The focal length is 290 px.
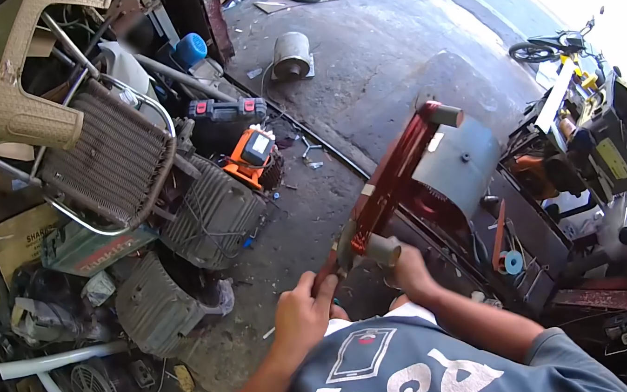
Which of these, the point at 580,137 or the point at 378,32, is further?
the point at 378,32

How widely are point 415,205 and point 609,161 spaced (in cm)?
93.3

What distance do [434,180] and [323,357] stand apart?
0.627 metres

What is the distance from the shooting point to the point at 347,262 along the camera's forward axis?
434 millimetres

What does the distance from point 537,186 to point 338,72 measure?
1.352m

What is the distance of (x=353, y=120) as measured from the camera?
1569 mm

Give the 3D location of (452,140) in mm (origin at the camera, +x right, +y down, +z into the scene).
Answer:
(429, -181, 808)

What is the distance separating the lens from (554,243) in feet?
3.263

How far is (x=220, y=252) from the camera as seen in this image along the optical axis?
108.6 cm

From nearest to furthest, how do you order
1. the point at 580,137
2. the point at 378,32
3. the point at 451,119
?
1. the point at 451,119
2. the point at 580,137
3. the point at 378,32

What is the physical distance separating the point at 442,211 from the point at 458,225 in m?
0.100

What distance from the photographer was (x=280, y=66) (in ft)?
5.097

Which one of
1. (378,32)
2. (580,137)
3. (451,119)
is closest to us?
(451,119)

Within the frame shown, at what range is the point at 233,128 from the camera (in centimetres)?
128.9

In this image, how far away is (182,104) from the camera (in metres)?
1.216

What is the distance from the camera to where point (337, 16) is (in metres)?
1.952

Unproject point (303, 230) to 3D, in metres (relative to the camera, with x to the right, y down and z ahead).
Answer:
(-0.053, 0.170, 1.441)

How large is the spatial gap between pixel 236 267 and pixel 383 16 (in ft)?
7.509

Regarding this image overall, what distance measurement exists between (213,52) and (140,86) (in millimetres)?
932

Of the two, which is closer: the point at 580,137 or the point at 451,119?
the point at 451,119

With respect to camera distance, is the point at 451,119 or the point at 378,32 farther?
the point at 378,32

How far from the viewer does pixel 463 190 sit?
0.808 m

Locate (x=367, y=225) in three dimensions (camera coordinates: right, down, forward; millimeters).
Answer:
(85, 47, 444)
